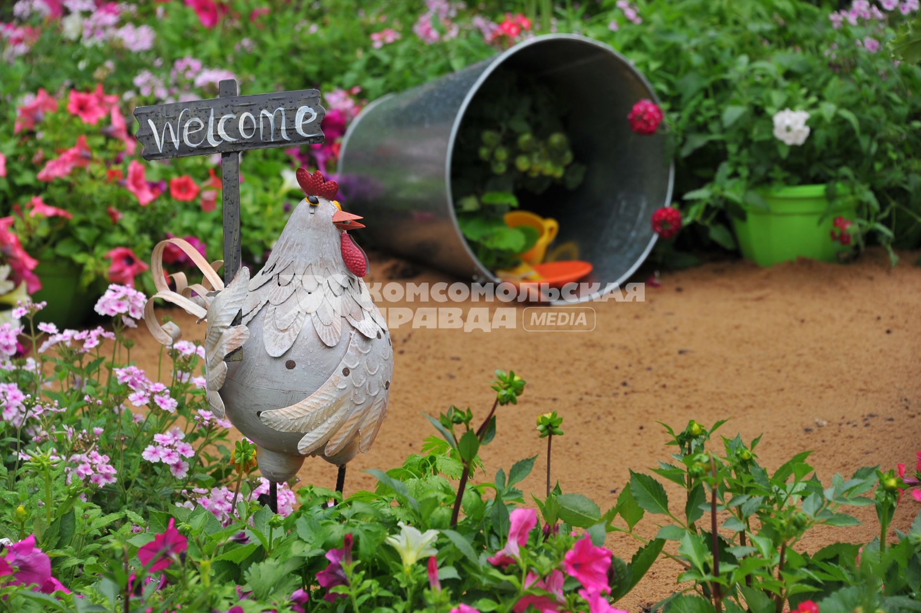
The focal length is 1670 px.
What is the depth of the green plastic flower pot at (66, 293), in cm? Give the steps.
Endpoints: (63, 258), (63, 329)
Physical span ≈ 26.7 cm
Apparent span = 329 − 258 = 71 px
Depth = focal length × physical span ÷ apparent span = 1670 × 26.7 ÷ 71 = 628.0 cm
